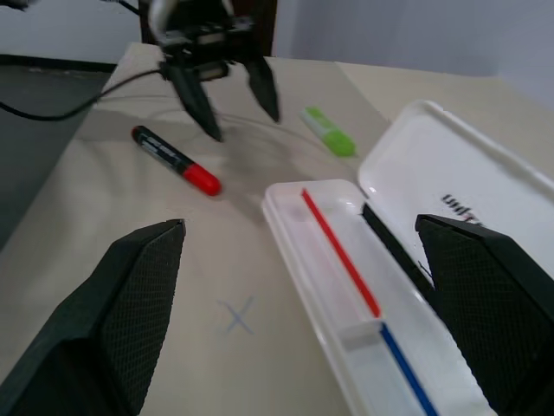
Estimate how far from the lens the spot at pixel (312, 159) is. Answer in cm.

39.9 centimetres.

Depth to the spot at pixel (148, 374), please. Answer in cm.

7.3 centimetres.

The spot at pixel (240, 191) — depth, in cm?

33.8 centimetres.

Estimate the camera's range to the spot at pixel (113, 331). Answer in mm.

60 millimetres.

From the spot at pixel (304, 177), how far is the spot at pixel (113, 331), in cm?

32.1 centimetres.

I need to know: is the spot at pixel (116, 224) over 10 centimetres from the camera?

Yes.

